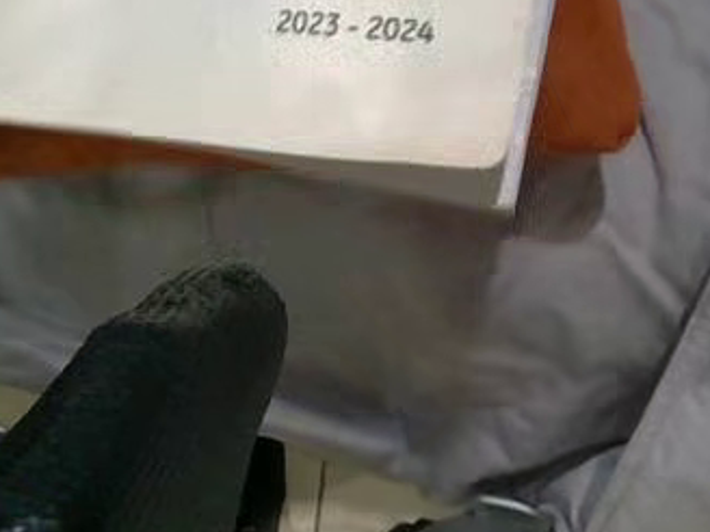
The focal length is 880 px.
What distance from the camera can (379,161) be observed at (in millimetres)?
202

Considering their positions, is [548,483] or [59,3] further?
[548,483]

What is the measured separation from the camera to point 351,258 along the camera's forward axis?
0.34m

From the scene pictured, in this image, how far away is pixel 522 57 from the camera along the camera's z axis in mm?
192

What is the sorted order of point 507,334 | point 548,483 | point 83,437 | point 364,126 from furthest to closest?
point 548,483
point 507,334
point 364,126
point 83,437

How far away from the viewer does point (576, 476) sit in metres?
0.39

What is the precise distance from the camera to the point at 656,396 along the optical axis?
0.29 meters

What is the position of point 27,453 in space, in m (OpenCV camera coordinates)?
(-0.023, 0.013, 0.068)

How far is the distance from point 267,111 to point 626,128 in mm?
103

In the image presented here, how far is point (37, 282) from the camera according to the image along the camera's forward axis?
39.1cm

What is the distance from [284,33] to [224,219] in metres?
0.14

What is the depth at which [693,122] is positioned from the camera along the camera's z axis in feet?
0.93

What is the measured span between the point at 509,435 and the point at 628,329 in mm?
99

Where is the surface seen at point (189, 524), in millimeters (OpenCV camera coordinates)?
(-14, 23, 80)

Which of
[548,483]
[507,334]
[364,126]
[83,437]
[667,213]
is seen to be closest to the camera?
[83,437]

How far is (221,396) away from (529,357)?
10.32 inches

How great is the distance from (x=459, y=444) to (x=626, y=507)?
0.332ft

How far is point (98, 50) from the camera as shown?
232mm

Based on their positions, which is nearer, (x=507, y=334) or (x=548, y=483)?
(x=507, y=334)

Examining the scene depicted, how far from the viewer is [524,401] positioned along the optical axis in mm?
363

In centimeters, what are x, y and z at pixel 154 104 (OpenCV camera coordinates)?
(-4.9, -4.0, 22.5)

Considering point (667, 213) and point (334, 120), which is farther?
point (667, 213)

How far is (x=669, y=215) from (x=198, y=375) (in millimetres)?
242
